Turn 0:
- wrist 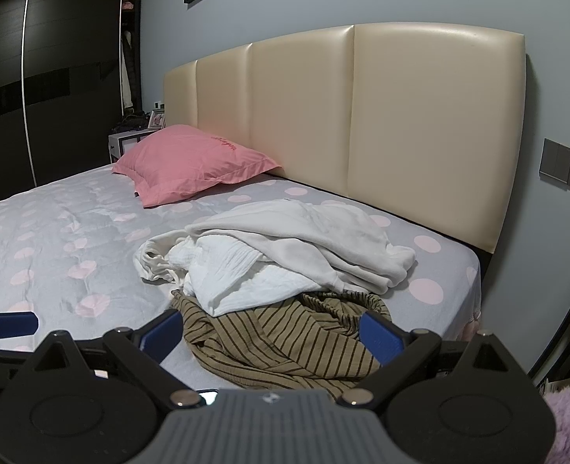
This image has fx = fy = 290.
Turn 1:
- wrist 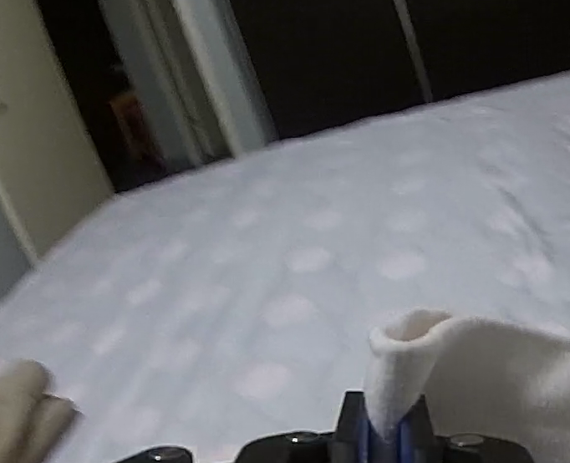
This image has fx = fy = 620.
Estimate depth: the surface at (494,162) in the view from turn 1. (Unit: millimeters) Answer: 1063 millimeters
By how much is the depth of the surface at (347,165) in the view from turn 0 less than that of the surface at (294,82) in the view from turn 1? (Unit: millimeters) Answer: 1698 millimeters
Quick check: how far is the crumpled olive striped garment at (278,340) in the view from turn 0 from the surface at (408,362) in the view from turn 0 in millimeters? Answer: 268 millimeters
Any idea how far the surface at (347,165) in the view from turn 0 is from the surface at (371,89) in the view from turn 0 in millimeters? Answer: 236 millimeters
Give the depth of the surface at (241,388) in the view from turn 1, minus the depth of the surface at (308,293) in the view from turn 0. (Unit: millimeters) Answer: 359 millimeters
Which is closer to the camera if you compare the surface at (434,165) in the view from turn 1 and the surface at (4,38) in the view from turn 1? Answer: The surface at (434,165) in the view from turn 1
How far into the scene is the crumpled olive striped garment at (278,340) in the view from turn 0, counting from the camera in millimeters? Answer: 322 millimeters
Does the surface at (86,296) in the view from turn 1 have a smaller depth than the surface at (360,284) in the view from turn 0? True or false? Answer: False
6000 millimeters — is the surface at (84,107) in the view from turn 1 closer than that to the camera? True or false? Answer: True
